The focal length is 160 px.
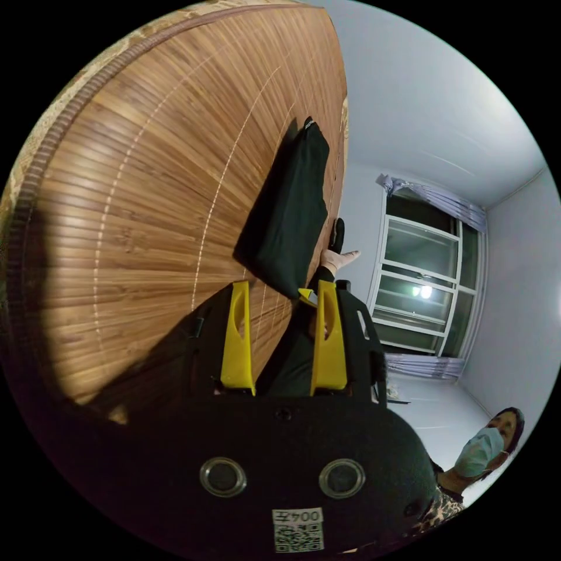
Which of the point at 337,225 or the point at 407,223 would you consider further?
the point at 407,223

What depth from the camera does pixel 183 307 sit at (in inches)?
5.33

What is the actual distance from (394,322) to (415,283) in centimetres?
86.5

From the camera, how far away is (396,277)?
2681 mm

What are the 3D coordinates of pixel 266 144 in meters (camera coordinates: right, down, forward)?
(-0.024, -0.202, 0.185)

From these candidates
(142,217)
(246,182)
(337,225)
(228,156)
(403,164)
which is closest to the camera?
(142,217)

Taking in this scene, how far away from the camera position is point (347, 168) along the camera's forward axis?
2786mm

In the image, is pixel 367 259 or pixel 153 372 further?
pixel 367 259

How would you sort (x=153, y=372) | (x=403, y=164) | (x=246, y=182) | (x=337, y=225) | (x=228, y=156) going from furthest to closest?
(x=403, y=164) > (x=337, y=225) > (x=246, y=182) > (x=228, y=156) > (x=153, y=372)

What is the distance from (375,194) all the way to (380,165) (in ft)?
2.499

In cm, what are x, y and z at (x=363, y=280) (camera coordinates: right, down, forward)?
(144.2, -9.5, 275.9)

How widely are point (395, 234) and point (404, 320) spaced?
5.517ft

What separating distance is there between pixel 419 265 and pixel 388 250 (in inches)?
29.10

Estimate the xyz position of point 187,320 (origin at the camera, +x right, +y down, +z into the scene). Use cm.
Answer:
(-9.1, 3.3, 13.9)

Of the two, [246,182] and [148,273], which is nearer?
[148,273]

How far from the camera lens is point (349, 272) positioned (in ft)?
9.252

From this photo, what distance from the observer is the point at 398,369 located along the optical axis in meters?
2.411

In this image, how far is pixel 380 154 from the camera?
7.546 feet

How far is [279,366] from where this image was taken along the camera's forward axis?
1.548 feet

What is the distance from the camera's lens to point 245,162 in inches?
6.28

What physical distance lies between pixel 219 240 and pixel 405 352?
376.7 cm

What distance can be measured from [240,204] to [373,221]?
326.1cm

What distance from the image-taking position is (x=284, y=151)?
24.1 centimetres
